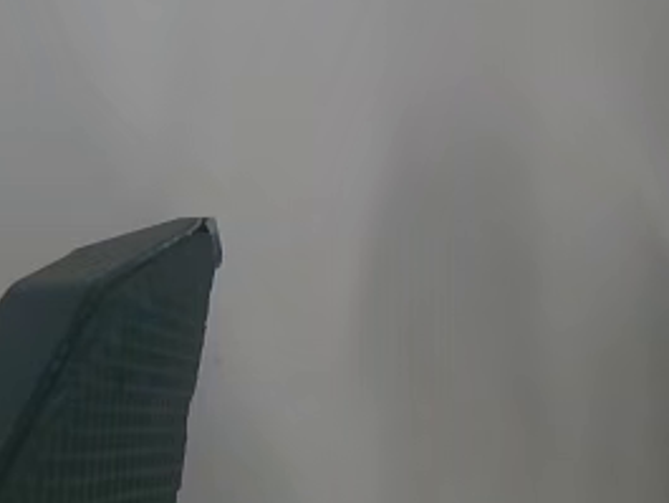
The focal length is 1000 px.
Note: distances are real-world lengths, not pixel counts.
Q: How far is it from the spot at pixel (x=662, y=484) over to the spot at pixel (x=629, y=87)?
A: It's about 0.060 meters.
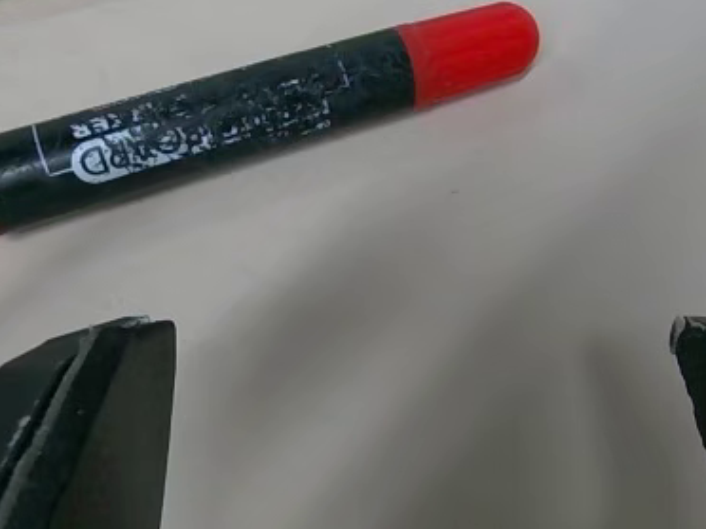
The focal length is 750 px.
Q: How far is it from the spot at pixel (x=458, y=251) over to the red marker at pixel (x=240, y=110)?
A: It's about 0.051 meters.
